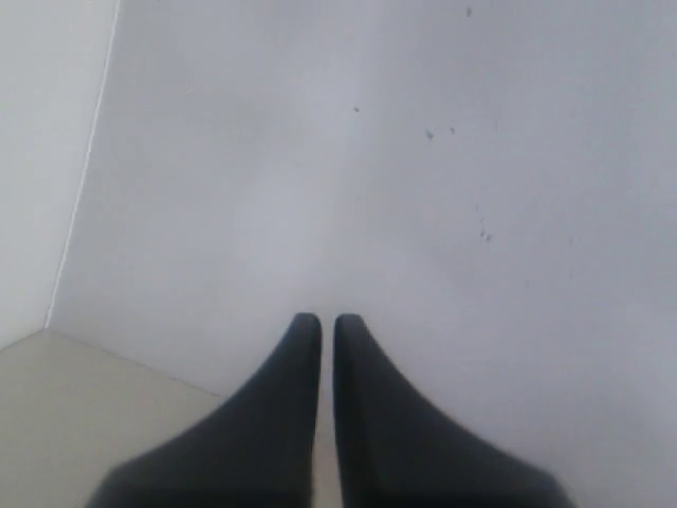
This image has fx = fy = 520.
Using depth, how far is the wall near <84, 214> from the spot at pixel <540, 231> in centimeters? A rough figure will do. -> 59 cm
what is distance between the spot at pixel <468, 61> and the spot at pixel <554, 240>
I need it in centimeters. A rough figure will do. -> 23 cm
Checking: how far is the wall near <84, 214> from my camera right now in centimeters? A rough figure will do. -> 70 cm
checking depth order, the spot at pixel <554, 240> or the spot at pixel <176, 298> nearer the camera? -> the spot at pixel <554, 240>
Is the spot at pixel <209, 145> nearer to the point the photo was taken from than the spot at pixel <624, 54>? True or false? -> false
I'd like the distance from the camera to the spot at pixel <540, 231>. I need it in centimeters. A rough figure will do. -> 61 cm
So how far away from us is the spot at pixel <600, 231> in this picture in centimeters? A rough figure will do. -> 60 cm
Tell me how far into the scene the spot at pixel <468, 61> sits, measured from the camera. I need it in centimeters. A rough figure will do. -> 59 cm
